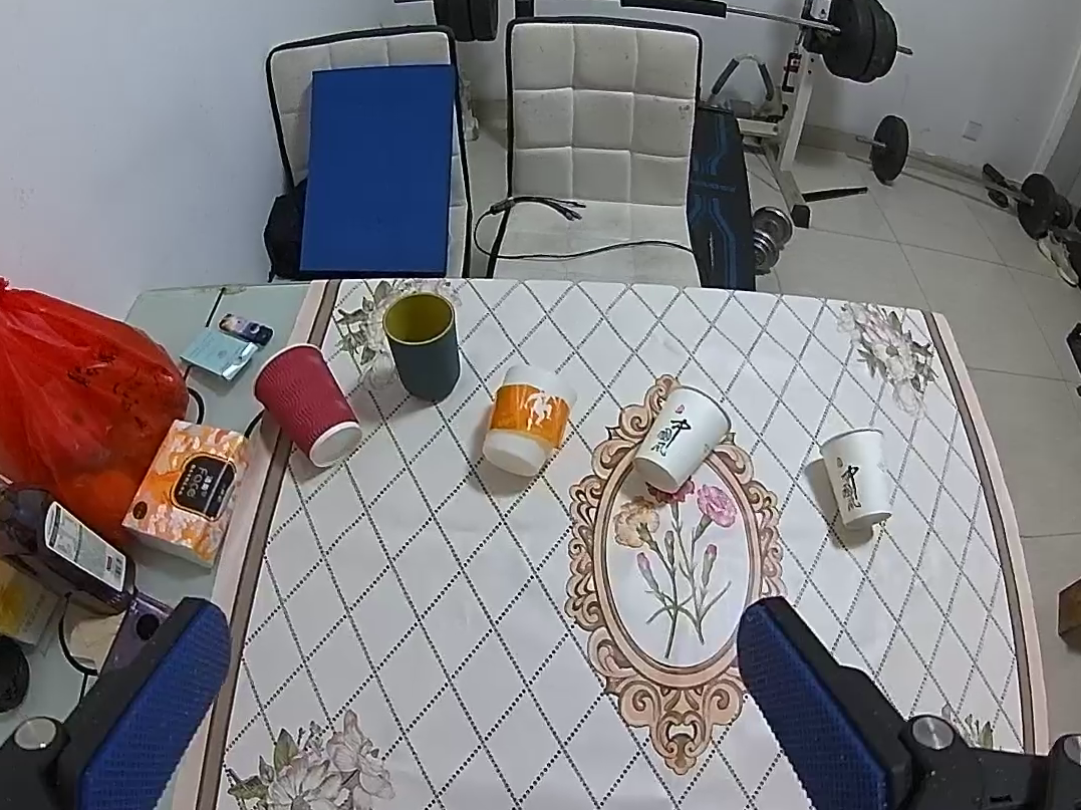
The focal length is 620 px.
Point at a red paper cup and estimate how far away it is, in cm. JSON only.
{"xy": [307, 405], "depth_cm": 57.7}
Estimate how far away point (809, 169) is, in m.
2.04
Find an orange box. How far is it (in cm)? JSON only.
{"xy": [188, 492], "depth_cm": 54.7}
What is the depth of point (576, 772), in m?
0.44
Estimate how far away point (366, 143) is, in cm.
107.3
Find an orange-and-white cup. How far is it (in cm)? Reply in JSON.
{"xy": [525, 426], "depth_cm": 55.3}
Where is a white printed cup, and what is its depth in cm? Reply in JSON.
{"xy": [679, 434], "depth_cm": 54.3}
